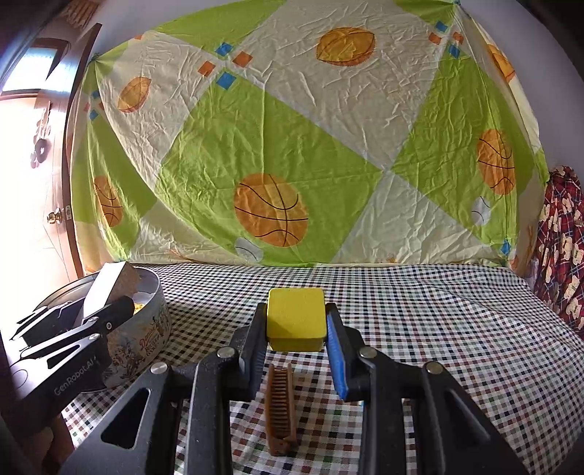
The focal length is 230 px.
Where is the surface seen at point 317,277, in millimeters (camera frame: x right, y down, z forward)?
(46, 51, 447)

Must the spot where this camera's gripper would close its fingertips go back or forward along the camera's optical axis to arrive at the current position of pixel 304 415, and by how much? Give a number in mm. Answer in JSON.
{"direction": "forward", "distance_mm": 28}

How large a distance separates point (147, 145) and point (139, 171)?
73mm

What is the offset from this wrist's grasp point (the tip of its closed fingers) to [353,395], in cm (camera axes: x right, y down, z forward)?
(1.8, 1.1, -6.7)

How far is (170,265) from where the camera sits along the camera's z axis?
545 millimetres

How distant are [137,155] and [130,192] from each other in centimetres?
10.6

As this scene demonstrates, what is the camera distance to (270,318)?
0.341 ft

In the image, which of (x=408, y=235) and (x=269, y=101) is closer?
(x=269, y=101)

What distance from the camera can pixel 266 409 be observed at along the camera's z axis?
0.152 metres

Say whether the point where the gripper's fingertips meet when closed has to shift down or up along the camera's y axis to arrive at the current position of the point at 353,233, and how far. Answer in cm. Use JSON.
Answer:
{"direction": "up", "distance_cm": 7.4}

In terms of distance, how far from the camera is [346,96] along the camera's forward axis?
0.359 meters

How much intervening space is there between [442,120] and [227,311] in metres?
0.564

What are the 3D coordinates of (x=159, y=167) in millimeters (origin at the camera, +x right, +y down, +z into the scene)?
(-328, -204, 445)

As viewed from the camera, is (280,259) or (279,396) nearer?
(279,396)

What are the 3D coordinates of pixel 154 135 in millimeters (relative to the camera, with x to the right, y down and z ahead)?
(-346, -287, 419)

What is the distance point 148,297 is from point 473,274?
642 mm

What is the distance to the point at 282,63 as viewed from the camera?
348 millimetres

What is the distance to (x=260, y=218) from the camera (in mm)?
461

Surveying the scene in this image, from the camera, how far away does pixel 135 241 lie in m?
0.522

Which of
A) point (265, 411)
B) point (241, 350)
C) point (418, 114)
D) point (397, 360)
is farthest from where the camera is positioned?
point (418, 114)

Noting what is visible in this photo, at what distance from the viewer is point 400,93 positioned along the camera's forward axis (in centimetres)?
33.9

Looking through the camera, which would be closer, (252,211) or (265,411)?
(265,411)

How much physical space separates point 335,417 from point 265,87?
0.537 meters

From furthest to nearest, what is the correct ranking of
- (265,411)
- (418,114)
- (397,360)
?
(418,114) → (397,360) → (265,411)

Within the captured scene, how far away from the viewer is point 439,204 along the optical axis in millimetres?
398

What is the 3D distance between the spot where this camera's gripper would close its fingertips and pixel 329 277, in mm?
319

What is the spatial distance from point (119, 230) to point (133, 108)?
352 millimetres
